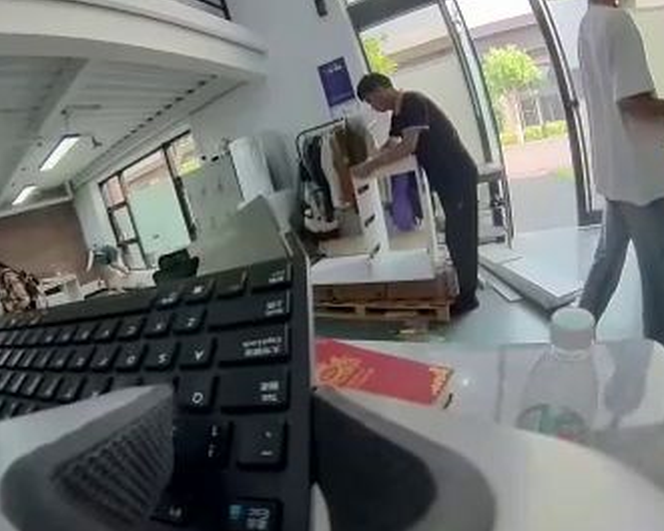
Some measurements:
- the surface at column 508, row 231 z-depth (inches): 114
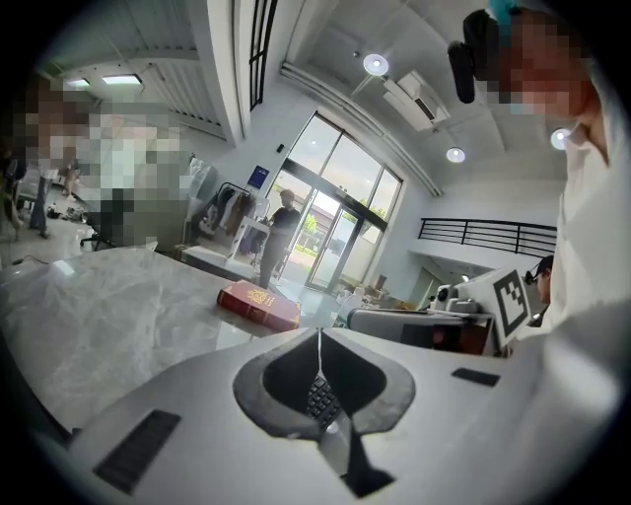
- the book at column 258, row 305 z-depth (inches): 18
